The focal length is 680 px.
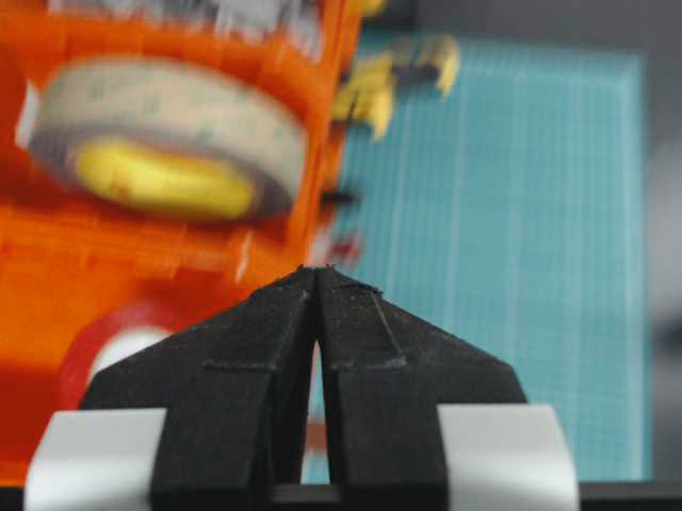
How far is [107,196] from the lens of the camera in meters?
0.33

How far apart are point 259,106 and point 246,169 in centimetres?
2.6

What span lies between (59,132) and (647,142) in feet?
1.75

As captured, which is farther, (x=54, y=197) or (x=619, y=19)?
(x=619, y=19)

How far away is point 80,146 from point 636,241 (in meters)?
0.48

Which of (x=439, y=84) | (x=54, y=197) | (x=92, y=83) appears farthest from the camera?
(x=439, y=84)

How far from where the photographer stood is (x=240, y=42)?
315 millimetres

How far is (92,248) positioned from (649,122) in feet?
1.77

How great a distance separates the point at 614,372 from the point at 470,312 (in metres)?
0.12

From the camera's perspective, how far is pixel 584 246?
0.59 m

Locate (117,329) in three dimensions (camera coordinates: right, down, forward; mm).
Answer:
(-81, 30, 260)

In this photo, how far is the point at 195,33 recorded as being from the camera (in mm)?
312

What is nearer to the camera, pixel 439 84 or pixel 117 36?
pixel 117 36

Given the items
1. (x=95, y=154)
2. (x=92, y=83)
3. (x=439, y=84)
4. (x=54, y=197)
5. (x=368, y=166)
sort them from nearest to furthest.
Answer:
(x=92, y=83) < (x=95, y=154) < (x=54, y=197) < (x=439, y=84) < (x=368, y=166)

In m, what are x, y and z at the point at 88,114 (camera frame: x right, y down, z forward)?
(-0.092, -0.053, 0.261)

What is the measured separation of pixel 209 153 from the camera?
10.75 inches

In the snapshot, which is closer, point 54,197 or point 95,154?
point 95,154

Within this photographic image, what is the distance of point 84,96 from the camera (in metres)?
0.26

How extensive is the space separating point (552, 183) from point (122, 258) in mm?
438

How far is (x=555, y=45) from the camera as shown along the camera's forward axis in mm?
659

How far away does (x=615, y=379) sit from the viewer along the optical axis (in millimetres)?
545

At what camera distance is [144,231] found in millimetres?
282

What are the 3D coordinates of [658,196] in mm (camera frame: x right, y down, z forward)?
(293, -49, 600)
